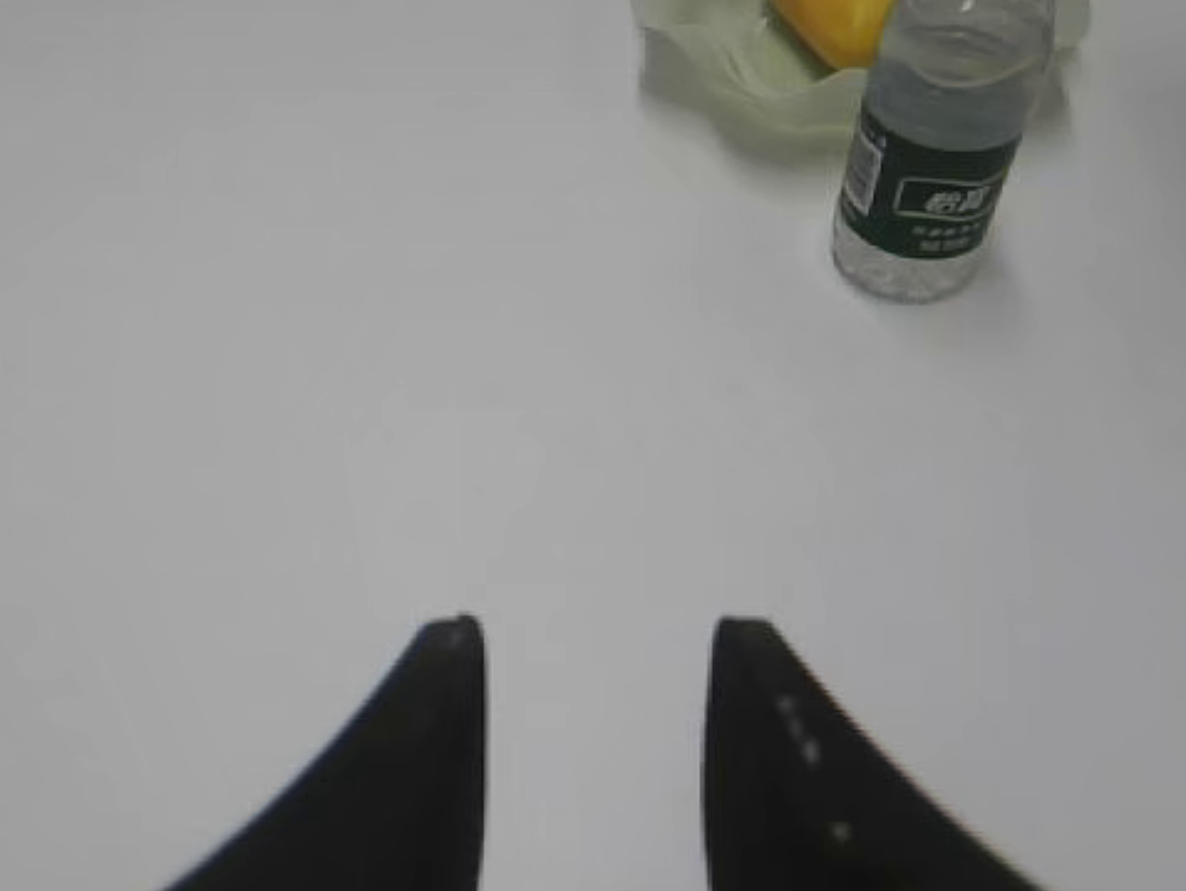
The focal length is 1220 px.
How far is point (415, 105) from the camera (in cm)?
56.2
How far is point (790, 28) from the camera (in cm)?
59.6
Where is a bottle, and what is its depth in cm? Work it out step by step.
Location: (966, 38)
Endpoints: (881, 34), (1039, 87)
Span in pixels = √((1039 - 881)² + (87 - 34)²) = 167 px
Real span ≈ 5.5 cm
Distance = focal length · real span / span in pixels = 1220 · 5.5 / 167 = 40.2 cm
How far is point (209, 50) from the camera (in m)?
0.589
